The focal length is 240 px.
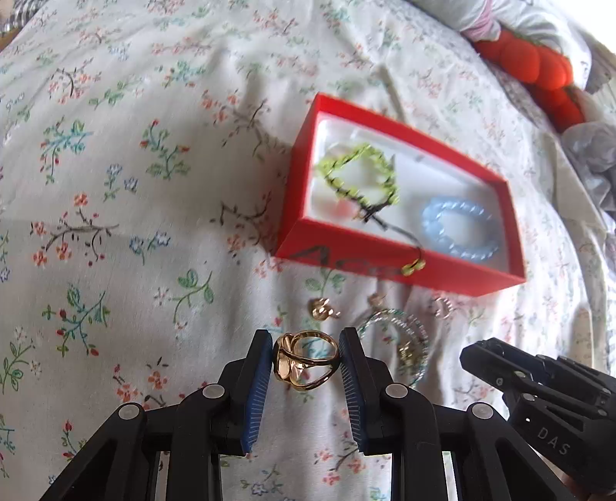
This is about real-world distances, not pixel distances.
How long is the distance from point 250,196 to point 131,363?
0.121 m

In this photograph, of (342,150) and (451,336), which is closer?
(342,150)

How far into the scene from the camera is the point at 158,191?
152mm

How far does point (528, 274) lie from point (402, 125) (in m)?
0.251

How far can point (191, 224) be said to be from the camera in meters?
0.153

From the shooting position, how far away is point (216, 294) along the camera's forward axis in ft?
0.499

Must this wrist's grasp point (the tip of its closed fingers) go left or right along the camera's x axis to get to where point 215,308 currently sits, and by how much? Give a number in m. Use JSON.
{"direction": "left", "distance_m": 0.052}

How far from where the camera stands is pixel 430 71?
324 mm

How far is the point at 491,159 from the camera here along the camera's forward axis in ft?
1.013

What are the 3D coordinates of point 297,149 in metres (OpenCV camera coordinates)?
(-0.008, -0.074, 0.180)

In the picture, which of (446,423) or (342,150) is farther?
(342,150)

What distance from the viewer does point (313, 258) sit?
0.169m

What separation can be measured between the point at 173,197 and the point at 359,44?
31.3 cm

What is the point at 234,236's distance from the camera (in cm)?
16.2

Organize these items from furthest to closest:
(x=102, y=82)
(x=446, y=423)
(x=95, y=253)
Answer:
1. (x=102, y=82)
2. (x=95, y=253)
3. (x=446, y=423)

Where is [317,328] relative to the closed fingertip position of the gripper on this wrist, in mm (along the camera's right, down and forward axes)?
(5, 7, 38)

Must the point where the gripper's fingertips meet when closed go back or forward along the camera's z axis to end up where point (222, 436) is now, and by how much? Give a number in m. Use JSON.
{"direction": "back", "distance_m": 0.068}

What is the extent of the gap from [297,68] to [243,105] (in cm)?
9.7

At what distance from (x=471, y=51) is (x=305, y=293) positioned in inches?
27.47

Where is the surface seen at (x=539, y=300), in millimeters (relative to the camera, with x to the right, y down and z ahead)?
(289, 51, 265)

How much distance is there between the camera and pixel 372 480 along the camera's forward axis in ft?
0.459

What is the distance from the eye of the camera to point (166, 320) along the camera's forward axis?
5.37 inches

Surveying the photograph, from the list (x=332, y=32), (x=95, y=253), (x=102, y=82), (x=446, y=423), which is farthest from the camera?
(x=332, y=32)

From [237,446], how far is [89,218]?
149mm

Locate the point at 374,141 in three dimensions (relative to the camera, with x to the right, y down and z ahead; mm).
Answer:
(45, -81, 179)

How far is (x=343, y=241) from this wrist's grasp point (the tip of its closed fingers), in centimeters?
4.8

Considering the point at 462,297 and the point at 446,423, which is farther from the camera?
the point at 462,297
